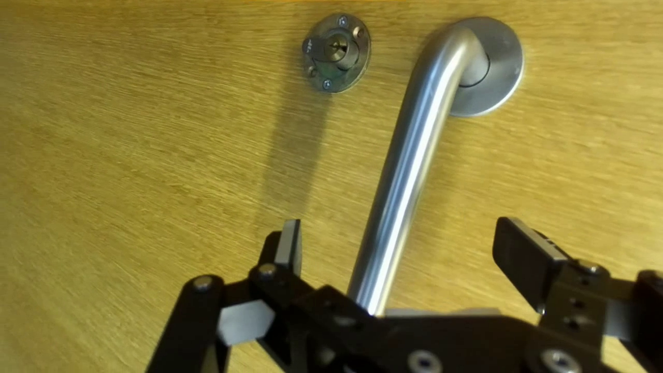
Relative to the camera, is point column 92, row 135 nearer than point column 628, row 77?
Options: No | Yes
No

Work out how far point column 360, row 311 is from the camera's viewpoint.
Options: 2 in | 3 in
3 in

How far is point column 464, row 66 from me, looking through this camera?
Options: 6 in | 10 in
6 in

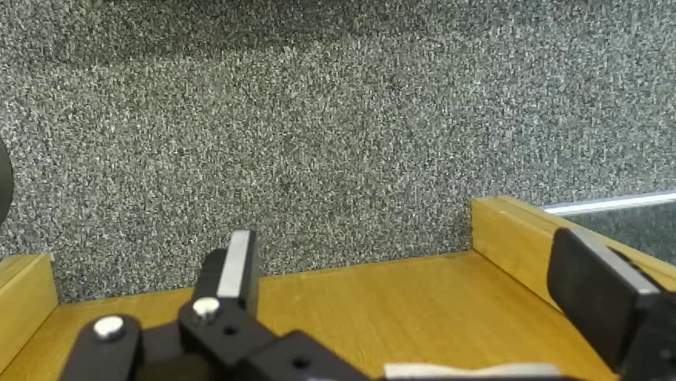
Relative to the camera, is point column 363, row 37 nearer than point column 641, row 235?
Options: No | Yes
Yes

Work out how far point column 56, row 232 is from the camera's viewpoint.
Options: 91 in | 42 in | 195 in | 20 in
42 in

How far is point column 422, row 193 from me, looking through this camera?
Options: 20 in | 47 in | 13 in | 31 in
47 in

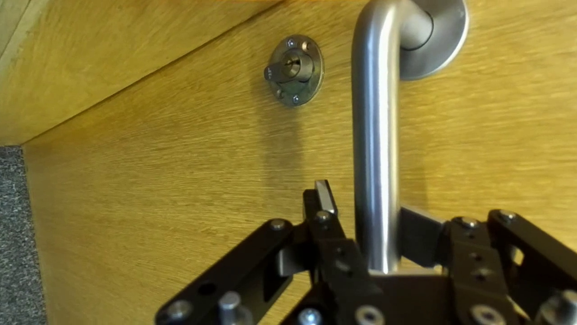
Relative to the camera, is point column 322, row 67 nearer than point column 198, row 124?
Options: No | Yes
Yes

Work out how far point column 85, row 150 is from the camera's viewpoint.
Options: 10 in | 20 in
20 in

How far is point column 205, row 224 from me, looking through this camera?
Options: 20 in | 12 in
12 in

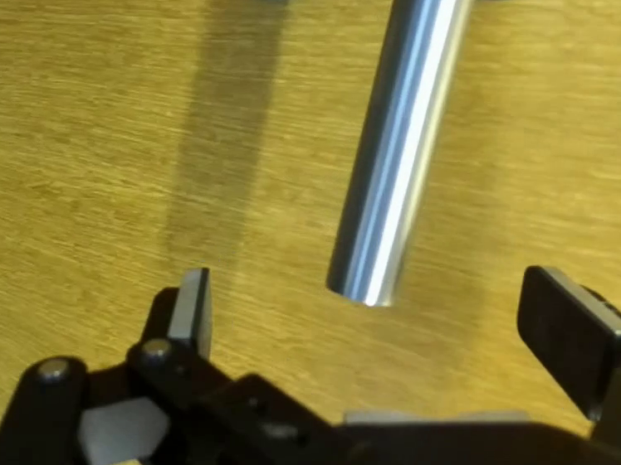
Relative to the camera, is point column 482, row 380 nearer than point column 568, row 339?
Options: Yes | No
No

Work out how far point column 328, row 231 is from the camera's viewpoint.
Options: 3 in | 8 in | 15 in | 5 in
8 in

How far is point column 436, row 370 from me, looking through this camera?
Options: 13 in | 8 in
8 in

